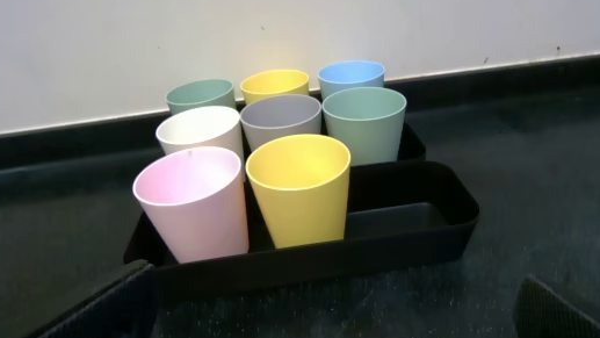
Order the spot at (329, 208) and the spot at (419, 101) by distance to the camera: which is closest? The spot at (329, 208)
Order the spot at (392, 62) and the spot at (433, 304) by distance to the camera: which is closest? The spot at (433, 304)
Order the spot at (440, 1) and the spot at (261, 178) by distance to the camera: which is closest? The spot at (261, 178)
